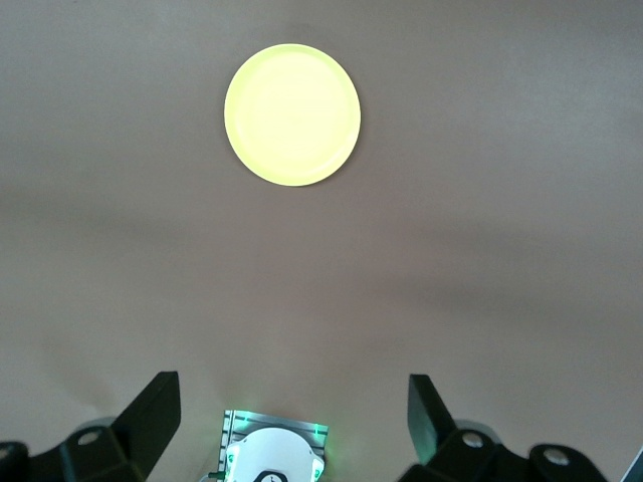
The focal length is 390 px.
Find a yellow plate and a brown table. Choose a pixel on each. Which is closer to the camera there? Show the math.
Yellow plate: pixel (292, 114), depth ≈ 54.1 cm
Brown table: pixel (502, 251), depth ≈ 59.6 cm
Compare the depths: 54.1 < 59.6
Closer to the camera: yellow plate
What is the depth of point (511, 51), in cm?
50.6
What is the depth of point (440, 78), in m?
0.520
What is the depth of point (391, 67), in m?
0.519
